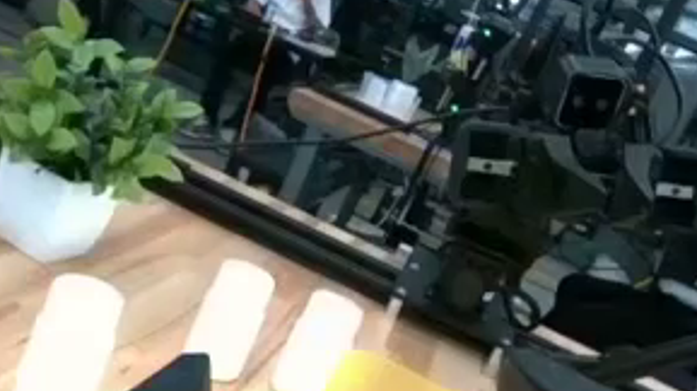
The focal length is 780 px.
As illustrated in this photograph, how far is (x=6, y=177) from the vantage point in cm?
52.5

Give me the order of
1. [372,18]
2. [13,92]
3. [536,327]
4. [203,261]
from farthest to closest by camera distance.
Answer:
1. [372,18]
2. [536,327]
3. [203,261]
4. [13,92]

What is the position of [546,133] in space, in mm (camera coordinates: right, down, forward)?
(139, -43, 568)

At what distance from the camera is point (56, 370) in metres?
0.361

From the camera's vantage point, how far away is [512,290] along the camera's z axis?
29.93 inches

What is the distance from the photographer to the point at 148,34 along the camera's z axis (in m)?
3.883

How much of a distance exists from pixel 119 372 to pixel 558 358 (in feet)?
1.510

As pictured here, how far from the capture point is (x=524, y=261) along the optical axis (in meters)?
0.740

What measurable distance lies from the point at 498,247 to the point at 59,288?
47.3 centimetres

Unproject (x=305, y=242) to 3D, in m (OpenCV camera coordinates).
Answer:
(-0.045, 0.049, 0.797)

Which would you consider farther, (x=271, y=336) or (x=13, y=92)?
(x=271, y=336)

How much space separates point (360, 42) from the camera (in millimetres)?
3665

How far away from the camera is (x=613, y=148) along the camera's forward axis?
0.578 meters

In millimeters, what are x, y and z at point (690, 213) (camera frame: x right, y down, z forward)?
(254, 14, 600)

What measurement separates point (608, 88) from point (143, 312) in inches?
14.74

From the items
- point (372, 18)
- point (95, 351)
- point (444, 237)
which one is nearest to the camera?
point (95, 351)

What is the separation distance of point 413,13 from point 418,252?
2902 mm

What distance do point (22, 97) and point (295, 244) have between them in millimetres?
348

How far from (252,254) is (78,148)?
10.28 inches

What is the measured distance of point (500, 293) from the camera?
2.522 feet

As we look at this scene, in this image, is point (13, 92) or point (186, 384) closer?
point (186, 384)

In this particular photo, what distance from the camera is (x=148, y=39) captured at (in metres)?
3.889
